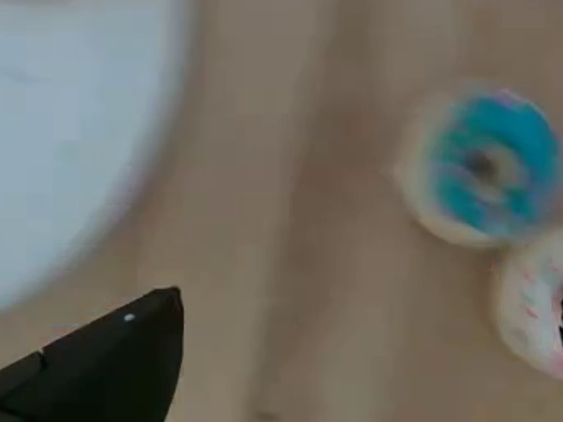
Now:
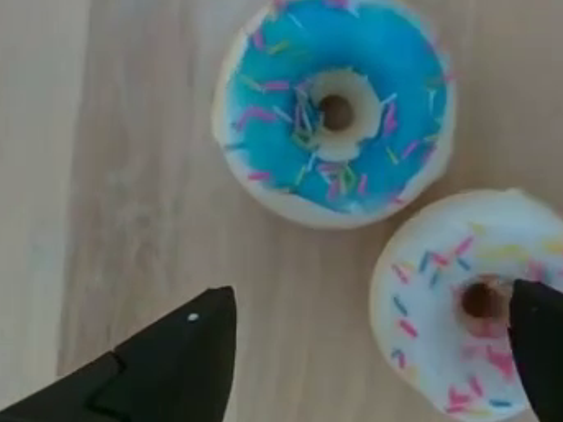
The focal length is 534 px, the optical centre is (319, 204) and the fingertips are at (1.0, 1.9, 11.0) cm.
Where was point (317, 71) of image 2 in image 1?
[482, 144]
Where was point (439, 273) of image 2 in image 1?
[551, 278]
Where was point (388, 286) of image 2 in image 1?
[516, 286]
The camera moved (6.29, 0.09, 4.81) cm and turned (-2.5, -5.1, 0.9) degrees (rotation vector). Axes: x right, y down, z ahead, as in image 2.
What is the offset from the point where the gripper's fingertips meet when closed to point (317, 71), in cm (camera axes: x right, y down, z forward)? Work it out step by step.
In image 1: (482, 144)
Lens distortion: small
Without the rotation = (482, 144) rotated by (2.5, 5.1, -0.9) degrees = (536, 115)
Parallax in x = 536 - 317 = 219 px
Pixels from centre = 536 - 319 = 217 px
Depth = (focal length * move right - pixels from centre * move ahead) / parallax = (534 * 6.29 - 217 * 4.81) / 219 = (3358.86 - 1043.77) / 219 = 2315.09 / 219 = 10.6 cm
Right of the camera = (x - centre x) * depth / focal length = (317 - 319) * 10.6 / 534 = 0.0 cm
Down from the camera = (y - centre y) * depth / focal length = (71 - 204) * 10.6 / 534 = -2.6 cm
From the fingertips = (right, down, depth) - fingertips = (0.0, -2.6, 10.6) - (1.0, 1.9, 11.0) = (-1.0, -4.5, -0.4) cm
Is that point where the fingertips would close? no
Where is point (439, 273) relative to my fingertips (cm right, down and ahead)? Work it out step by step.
In image 1: (551, 278)
Lens distortion: small
Without the rotation = (551, 278) rotated by (2.5, 5.1, -0.9) degrees = (610, 253)
Parallax in x = 610 - 439 = 171 px
Pixels from centre = 610 - 319 = 291 px
Depth = (focal length * move right - pixels from centre * move ahead) / parallax = (534 * 6.29 - 291 * 4.81) / 171 = (3358.86 - 1399.71) / 171 = 1959.15 / 171 = 11.5 cm
Right of the camera = (x - centre x) * depth / focal length = (439 - 319) * 11.5 / 534 = 2.6 cm
Down from the camera = (y - centre y) * depth / focal length = (273 - 204) * 11.5 / 534 = 1.5 cm
From the fingertips = (right, down, depth) - fingertips = (2.6, 1.5, 11.5) - (1.0, 1.9, 11.0) = (1.6, -0.4, 0.5) cm
Is that point where the fingertips would close? maybe
